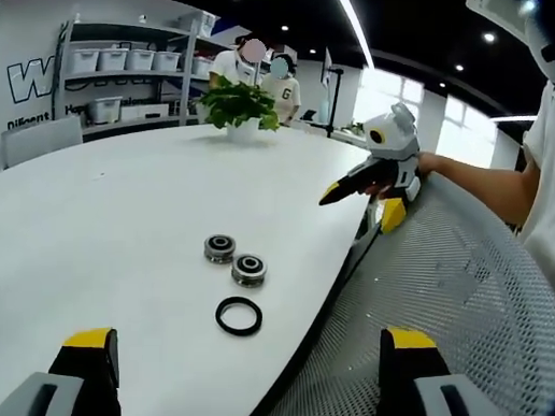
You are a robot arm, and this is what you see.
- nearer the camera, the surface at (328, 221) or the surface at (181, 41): surface at (328, 221)
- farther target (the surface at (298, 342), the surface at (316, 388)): surface at (298, 342)
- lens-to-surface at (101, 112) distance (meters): 1.6
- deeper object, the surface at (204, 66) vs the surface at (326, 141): surface at (204, 66)
